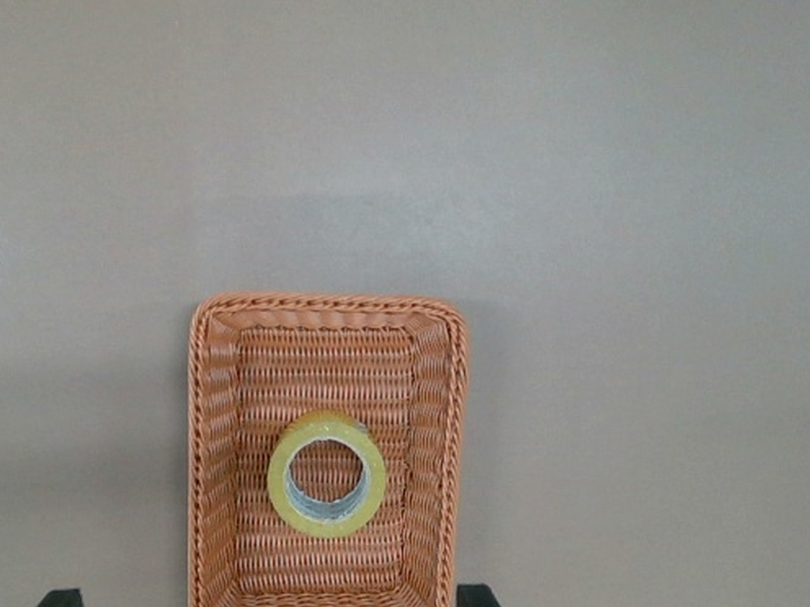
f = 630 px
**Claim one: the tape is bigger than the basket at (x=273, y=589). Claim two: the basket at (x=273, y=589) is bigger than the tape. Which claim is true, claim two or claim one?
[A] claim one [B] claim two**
[B] claim two

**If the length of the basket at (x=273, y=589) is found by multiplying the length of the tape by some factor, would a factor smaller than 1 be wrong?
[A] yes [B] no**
[A] yes

